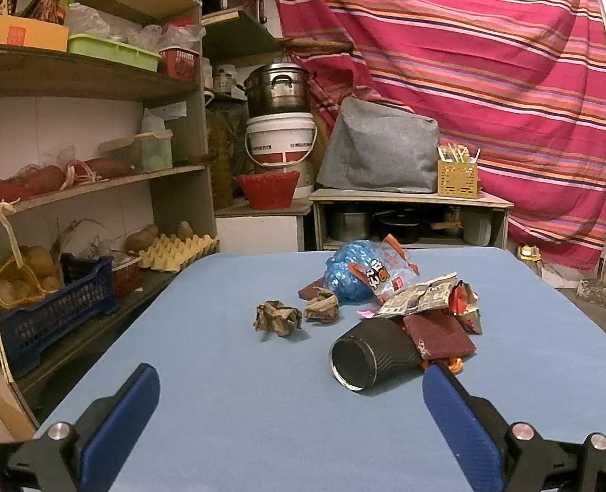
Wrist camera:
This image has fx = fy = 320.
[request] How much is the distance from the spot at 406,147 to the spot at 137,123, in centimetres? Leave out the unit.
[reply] 100.1
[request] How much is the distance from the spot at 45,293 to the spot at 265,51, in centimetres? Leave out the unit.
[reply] 144.6
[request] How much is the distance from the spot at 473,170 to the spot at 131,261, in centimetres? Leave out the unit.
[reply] 115.1
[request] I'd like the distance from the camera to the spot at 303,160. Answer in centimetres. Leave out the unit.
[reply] 134.0
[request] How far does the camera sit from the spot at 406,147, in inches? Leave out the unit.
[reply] 44.4
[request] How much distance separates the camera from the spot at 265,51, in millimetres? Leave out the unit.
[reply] 1397
